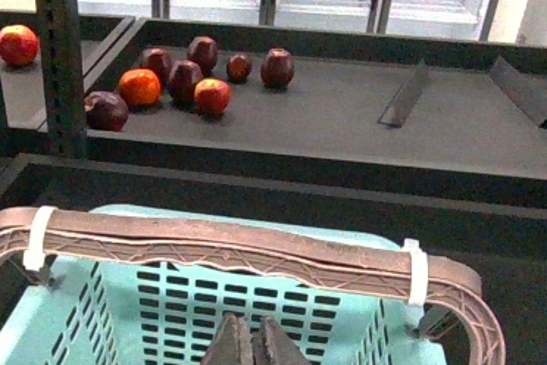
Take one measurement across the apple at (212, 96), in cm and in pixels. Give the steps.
Real size ~ 7.7 cm
Edge pixels: (212, 78), (212, 115)
Apparent size = 115 - 78 = 37 px
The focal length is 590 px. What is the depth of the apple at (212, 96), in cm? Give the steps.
Depth = focal length * real size / apparent size = 590 * 7.7 / 37 = 122.8 cm
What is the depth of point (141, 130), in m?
1.174
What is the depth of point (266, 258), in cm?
30.7
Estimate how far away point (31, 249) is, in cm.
31.8
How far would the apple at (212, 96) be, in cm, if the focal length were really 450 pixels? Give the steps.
Depth = focal length * real size / apparent size = 450 * 7.7 / 37 = 93.6 cm
